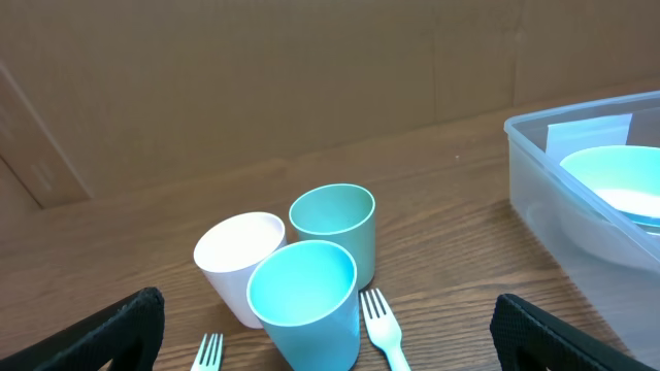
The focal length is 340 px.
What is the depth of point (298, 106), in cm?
57.3
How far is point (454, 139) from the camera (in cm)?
54.7
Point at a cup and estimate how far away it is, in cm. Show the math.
Position in the image: (243, 238)
Edges: (224, 301), (250, 212)
Size in the image = √((250 - 224)² + (301 - 212)²) = 93 px
Real size ≈ 7.8 cm
Distance = focal length × real size / size in the image = 340 × 7.8 / 93 = 28.5 cm
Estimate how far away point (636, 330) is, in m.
0.211
